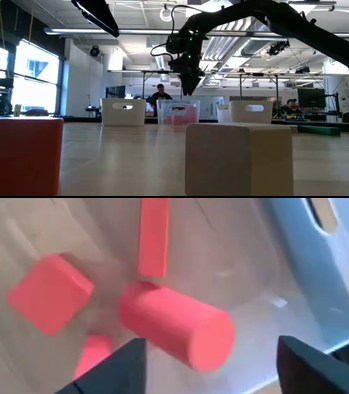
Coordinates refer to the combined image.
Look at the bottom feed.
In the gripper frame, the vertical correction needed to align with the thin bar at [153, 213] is 3.0 centimetres up.
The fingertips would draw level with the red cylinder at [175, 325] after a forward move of 4.6 centimetres.
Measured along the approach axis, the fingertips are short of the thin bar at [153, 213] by 8.7 centimetres.
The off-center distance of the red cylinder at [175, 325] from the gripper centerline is 1.3 centimetres left.
